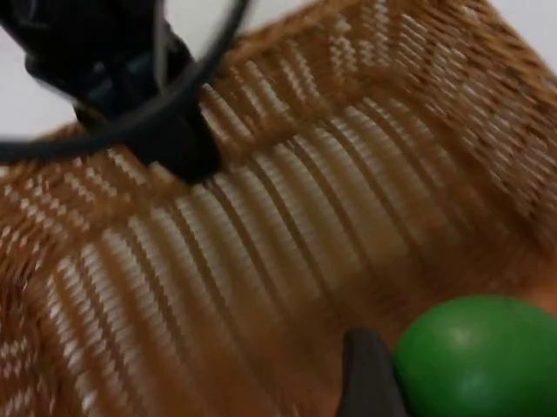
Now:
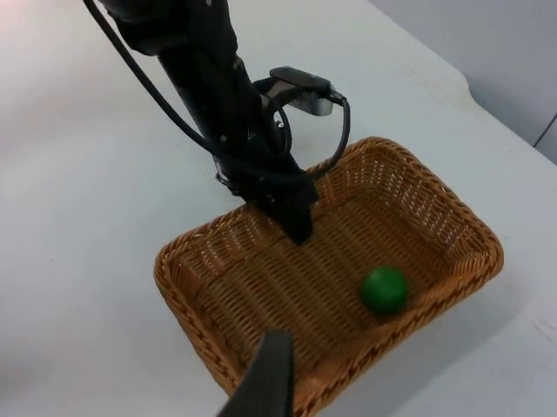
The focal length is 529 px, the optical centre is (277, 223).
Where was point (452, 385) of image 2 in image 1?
out of view
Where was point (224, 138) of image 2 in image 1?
moved
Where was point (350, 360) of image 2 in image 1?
out of view
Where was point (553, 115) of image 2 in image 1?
out of view
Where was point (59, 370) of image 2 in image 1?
out of view
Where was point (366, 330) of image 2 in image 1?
out of view
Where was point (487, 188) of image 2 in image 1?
out of view
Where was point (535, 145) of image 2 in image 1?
out of view
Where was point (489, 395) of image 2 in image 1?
out of view
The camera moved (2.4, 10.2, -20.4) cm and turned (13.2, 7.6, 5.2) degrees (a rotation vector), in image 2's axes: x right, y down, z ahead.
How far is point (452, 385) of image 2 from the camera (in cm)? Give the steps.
Same point in image 1: out of view, so can't triangulate
Depth ≈ 49.6 cm
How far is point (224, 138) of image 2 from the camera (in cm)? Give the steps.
Same point in image 1: it moved, so can't triangulate
Depth ≈ 43.1 cm
